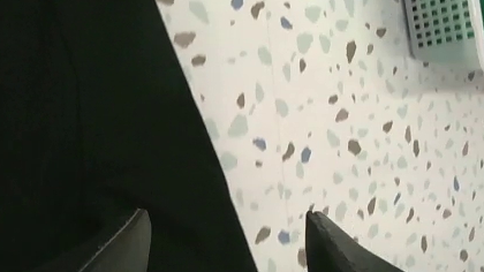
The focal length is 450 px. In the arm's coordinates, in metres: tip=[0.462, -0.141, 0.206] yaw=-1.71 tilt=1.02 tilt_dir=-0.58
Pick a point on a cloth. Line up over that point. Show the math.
Cloth: pixel (39, 118)
Where the gripper would land: (77, 188)
Gap right in the image ≈ -0.024 m
Gap up in the image ≈ 0.046 m
Image right, in the arm's axes = (cos(yaw), sin(yaw)) = (cos(-1.71), sin(-1.71)) = (-0.139, -0.990)
Image up, in the arm's axes = (-sin(yaw), cos(yaw)) = (0.990, -0.139)
Move = gap right · image right + gap up · image up = -0.024 · (-0.139, -0.990) + 0.046 · (0.990, -0.139) = (0.049, 0.017) m
Goal = tip + move = (0.462, -0.141) + (0.049, 0.017) = (0.511, -0.124) m
Distance to move = √(0.049² + 0.017²) = 0.052 m
Lined up before moving (within 0.02 m)? 0.052 ≥ 0.02, so no
